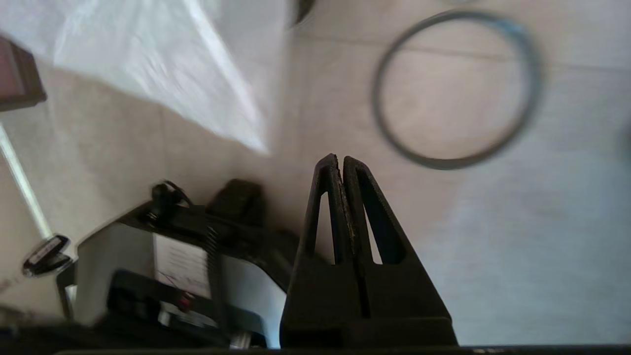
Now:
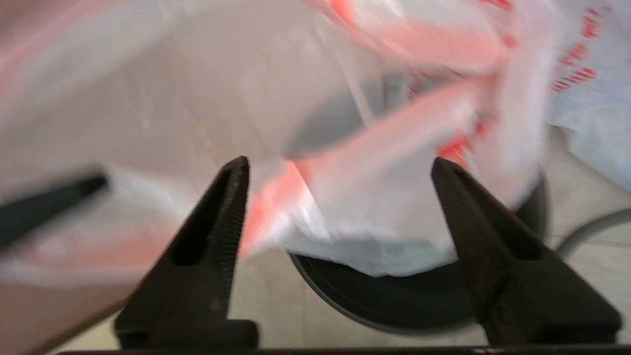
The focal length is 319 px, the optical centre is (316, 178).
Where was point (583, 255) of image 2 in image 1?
[407, 63]
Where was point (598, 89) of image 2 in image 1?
out of view
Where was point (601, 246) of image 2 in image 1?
[421, 53]
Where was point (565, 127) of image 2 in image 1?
out of view
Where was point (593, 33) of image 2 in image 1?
out of view
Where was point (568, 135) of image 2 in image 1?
out of view
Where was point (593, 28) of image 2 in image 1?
out of view
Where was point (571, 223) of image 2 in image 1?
[399, 30]
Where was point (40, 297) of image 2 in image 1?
out of view
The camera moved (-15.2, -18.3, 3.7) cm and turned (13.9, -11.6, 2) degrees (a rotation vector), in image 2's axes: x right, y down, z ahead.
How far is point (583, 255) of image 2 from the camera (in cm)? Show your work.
Match in image 1: (407, 63)
Lens distortion: small
Without the rotation = (407, 63) rotated by (-13.9, 11.6, -2) degrees = (472, 135)
Disparity in y = 135 − 255 = -120 px
Pixels from centre = 135 − 178 = -43 px
Depth = (focal length × move down − pixels from centre × move ahead) ÷ disparity = (319 × (-18.3) − (-43) × 3.7) ÷ (-120) = (-5837.7 − (-159.1)) ÷ (-120) = -5678.6 ÷ (-120) = 47.3 cm
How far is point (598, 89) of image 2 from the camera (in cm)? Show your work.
Match in image 1: out of view, so can't triangulate
Depth ≈ 34.0 cm
